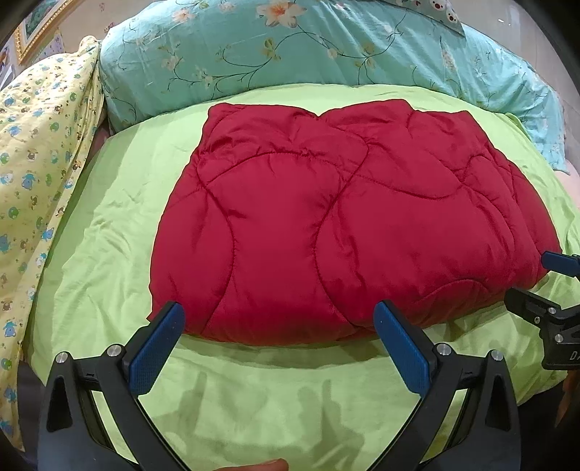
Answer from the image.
Depth reading at the surface at (465, 185) (cm)? Digits only. Answer: 16
Depth reading at the surface at (267, 262) (cm)? Digits only. Answer: 15
Depth reading at the surface at (414, 174) (cm)? Digits only. Answer: 17
Depth reading at the surface at (190, 94) (cm)? Digits only. Answer: 49
